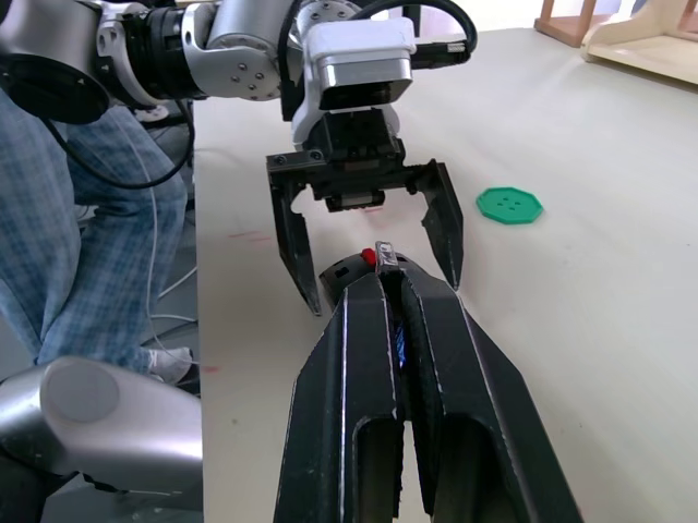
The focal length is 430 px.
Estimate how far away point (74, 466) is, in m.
0.337
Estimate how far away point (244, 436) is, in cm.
20.7
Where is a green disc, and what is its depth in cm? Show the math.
Position in the image: (509, 206)
Opposite edges: (478, 205), (541, 205)
Apparent span = 541 - 478 = 63 px
Real span ≈ 4.9 cm
Distance = focal length · real span / apparent span = 430 · 4.9 / 63 = 33.4 cm
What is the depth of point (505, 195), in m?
0.338
